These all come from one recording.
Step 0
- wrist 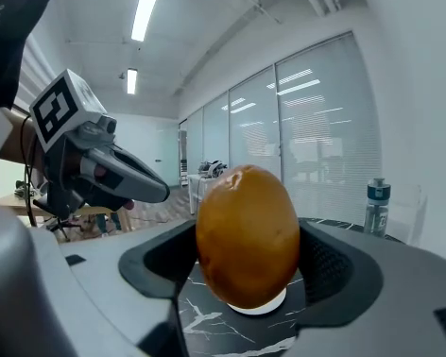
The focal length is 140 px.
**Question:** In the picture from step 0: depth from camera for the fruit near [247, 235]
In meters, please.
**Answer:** Somewhere near 0.06 m.

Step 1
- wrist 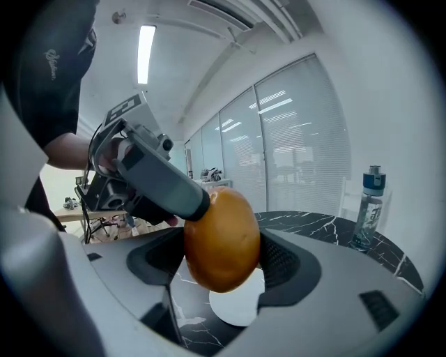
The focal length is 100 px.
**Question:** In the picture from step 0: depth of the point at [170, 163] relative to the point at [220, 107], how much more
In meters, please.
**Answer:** 2.13 m farther.

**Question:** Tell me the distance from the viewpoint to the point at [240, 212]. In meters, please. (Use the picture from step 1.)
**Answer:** That's 0.07 m.

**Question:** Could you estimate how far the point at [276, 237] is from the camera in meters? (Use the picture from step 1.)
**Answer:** That's 0.06 m.

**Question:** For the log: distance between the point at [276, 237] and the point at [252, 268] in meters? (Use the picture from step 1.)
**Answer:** The distance is about 0.03 m.

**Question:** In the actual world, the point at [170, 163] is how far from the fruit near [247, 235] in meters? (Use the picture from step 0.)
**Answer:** About 5.01 m, straight-line.

